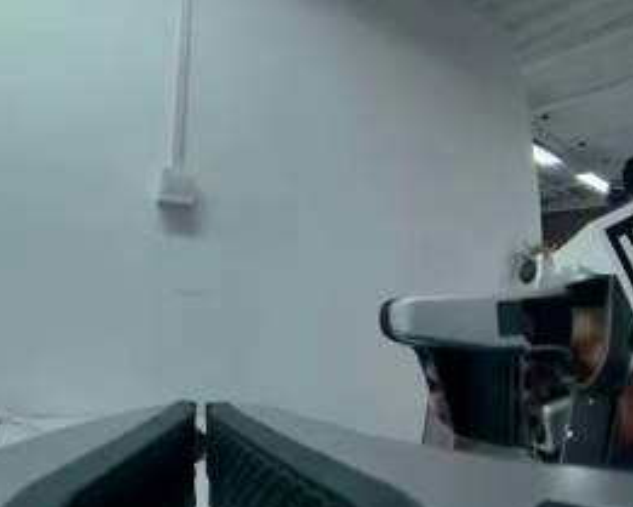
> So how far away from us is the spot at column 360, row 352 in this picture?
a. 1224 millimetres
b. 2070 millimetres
a
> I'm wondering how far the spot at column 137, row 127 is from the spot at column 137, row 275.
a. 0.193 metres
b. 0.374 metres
b
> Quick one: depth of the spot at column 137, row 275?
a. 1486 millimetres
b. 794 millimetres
b
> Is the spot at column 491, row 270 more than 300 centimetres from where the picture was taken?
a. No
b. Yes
a
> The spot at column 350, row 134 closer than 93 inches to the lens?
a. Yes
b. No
a
